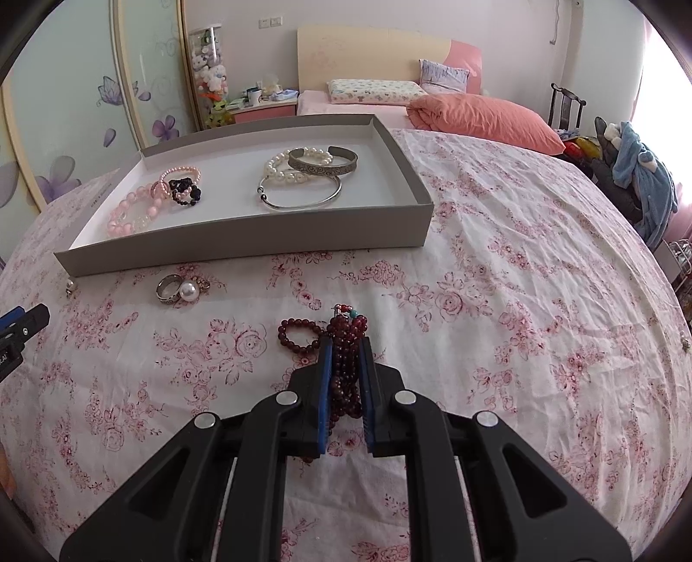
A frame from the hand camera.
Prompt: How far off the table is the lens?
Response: 0.12m

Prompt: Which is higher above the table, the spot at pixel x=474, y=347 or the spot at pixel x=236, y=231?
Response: the spot at pixel x=236, y=231

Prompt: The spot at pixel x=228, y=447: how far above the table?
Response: 0.05m

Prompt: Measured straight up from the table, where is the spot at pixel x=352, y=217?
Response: 0.03m

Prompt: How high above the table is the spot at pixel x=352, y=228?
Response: 0.02m

